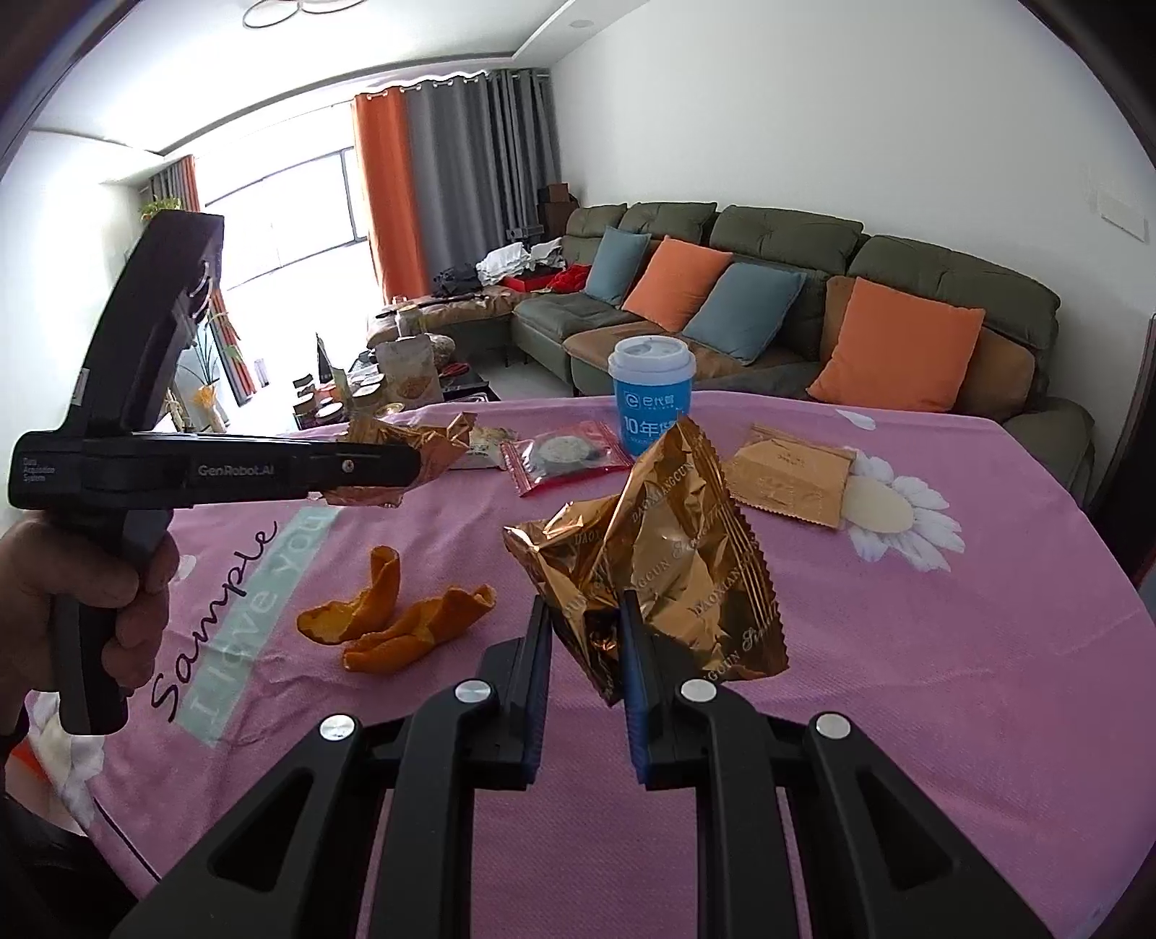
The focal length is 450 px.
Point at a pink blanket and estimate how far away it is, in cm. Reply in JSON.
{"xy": [917, 647], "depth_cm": 16.0}
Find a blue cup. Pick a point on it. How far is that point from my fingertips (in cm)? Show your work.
Where the fingertips would meet: pixel (585, 622), depth ≈ 12.9 cm
Blue cup: pixel (652, 370), depth ≈ 27.3 cm
Forward = object depth − fingertip depth = 27.3 − 12.9 = 14.4 cm
Right of the fingertips ≈ 4.4 cm
Down from the fingertips ≈ -12.0 cm
Total distance = √(forward² + right² + down²) = √(14.4² + 4.4² + (-12.0)²) = 19.3 cm
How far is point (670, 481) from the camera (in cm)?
13.2
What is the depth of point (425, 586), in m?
0.23
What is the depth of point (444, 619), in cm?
19.5
